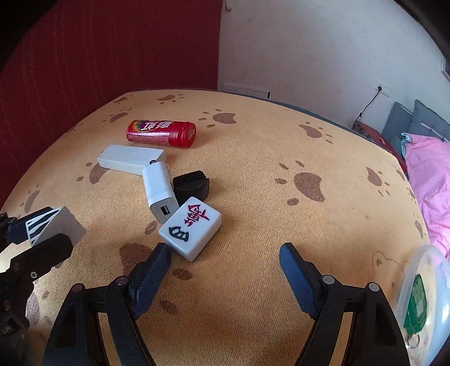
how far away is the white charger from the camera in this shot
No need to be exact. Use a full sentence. The camera's distance to the white charger comes out to 12 cm.
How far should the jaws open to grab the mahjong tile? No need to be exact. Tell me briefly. The width of the mahjong tile is 4 cm.
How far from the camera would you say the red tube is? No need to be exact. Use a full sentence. The camera sees the red tube at a depth of 18 cm.
